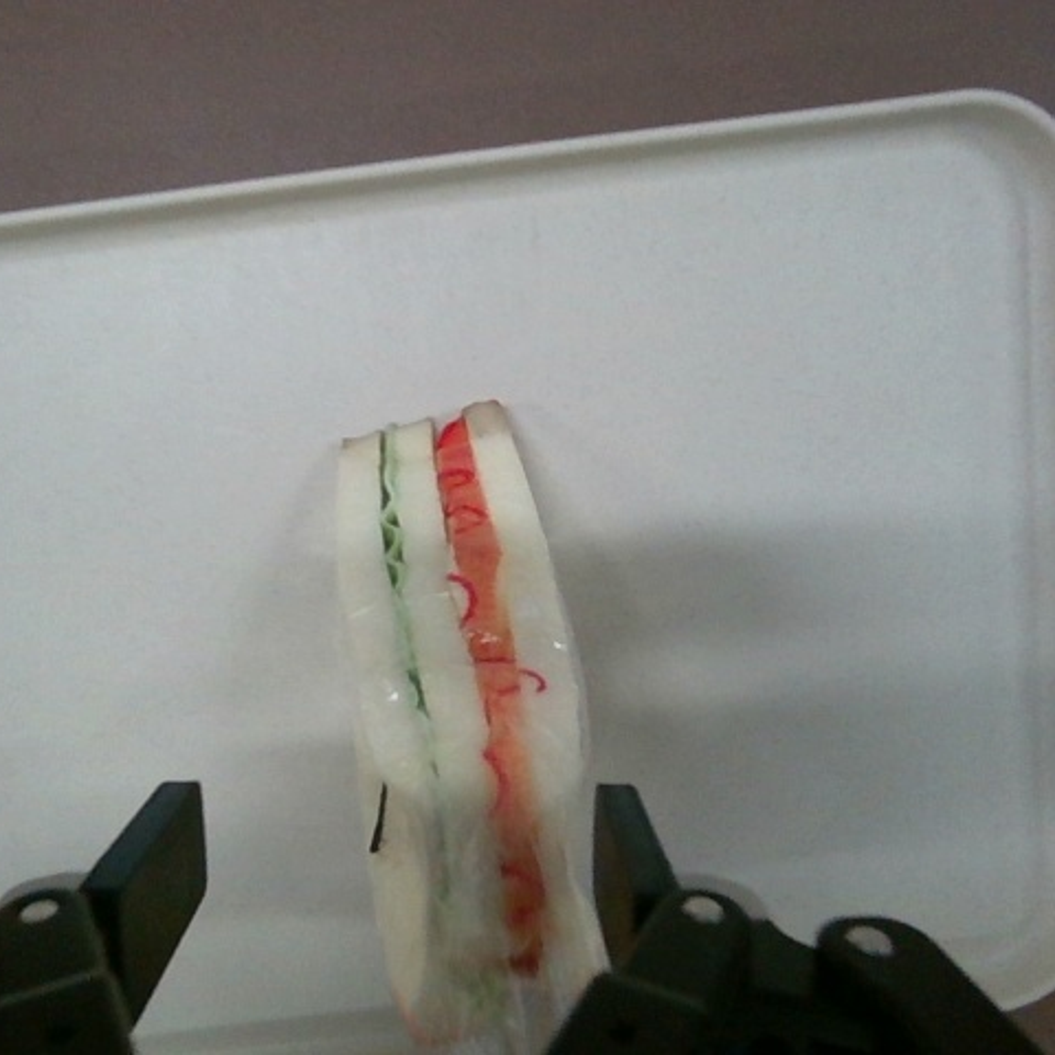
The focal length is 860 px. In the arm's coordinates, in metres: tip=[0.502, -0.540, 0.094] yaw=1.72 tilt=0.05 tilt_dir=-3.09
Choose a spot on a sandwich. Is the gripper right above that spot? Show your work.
Sandwich: at (458, 726)
Going straight down, the gripper lands at: (407, 788)
Gap right in the image ~ 0.010 m
Gap up in the image ~ 0.012 m
Image right, in the arm's axes = (cos(yaw), sin(yaw)) = (cos(1.72), sin(1.72)) = (-0.149, 0.989)
Image up, in the arm's axes = (-sin(yaw), cos(yaw)) = (-0.989, -0.149)
Move = gap right * image right + gap up * image up = 0.010 * (-0.149, 0.989) + 0.012 * (-0.989, -0.149) = (-0.013, 0.008) m
Target = tip + move = (0.502, -0.540) + (-0.013, 0.008) = (0.489, -0.532) m
Distance to move = sqrt((-0.013)**2 + 0.008**2) = 0.015 m
Lined up (within 0.02 m)? 0.015 < 0.02, so yes
